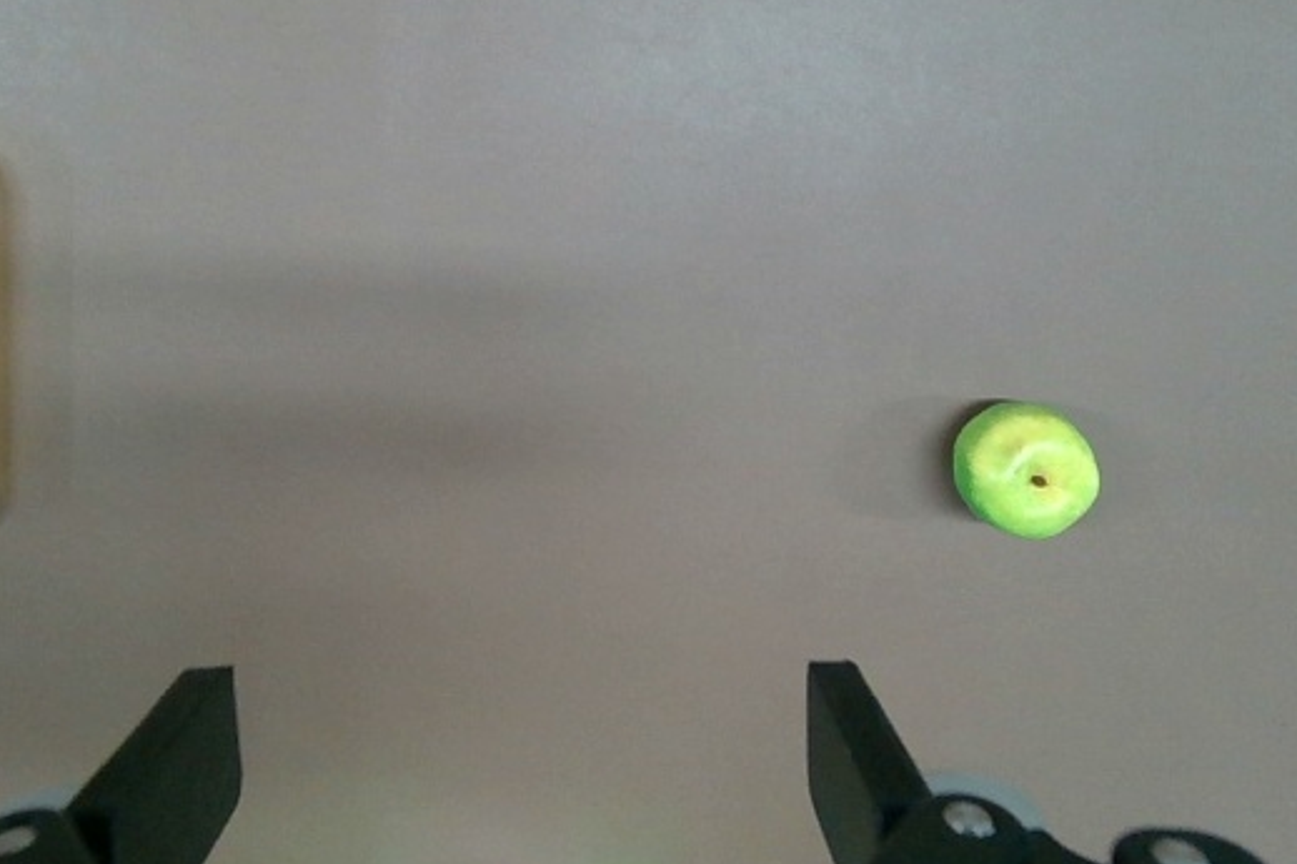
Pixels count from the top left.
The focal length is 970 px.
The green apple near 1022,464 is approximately 80 mm in width.
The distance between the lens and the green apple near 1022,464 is 566 mm.
